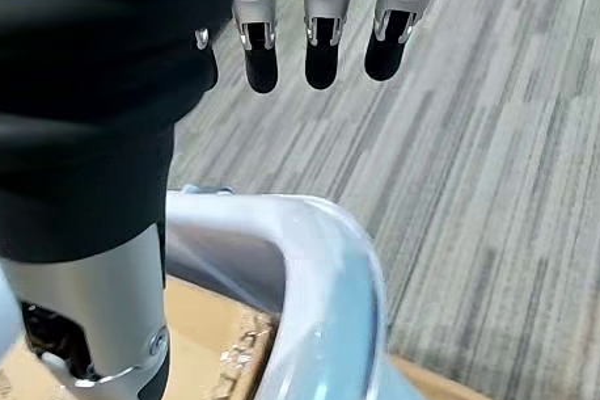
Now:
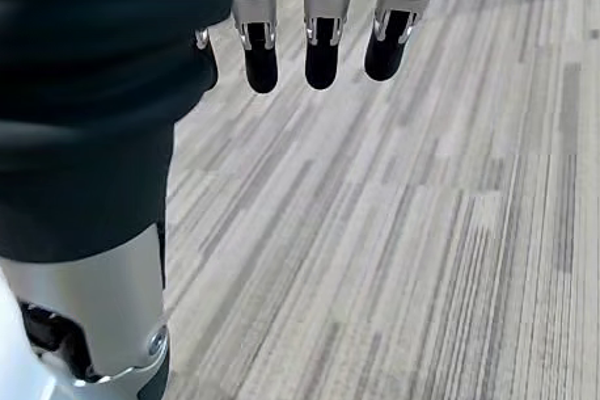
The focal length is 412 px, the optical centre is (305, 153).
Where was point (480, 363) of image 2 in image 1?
out of view
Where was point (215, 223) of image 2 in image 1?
[342, 165]
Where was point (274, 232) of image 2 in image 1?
[405, 167]
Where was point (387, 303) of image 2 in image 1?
[549, 227]
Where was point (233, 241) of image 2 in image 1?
[364, 180]
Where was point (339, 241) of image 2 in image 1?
[481, 168]
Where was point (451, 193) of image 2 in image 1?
out of view
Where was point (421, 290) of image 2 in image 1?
[591, 210]
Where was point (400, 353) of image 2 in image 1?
[573, 277]
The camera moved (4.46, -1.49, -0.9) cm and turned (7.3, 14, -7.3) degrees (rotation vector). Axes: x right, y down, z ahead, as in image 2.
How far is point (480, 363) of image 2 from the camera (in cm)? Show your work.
Same point in image 1: out of view, so can't triangulate
Depth ≈ 49.1 cm
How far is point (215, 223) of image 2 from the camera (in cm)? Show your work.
Same point in image 1: (342, 165)
Lens distortion: small
Corrected for the turn = (342, 165) rotated by (-7.3, -14, 7.3) degrees = (235, 217)
Parallax in x = 235 - 215 = 20 px
Pixels from centre = 235 - 305 = -70 px
Depth = (focal length × move right - pixels from centre × move ahead) / parallax = (412 × 4.46 - (-70) × (-0.9)) / 20 = (1837.52 - 63) / 20 = 1774.52 / 20 = 88.7 cm
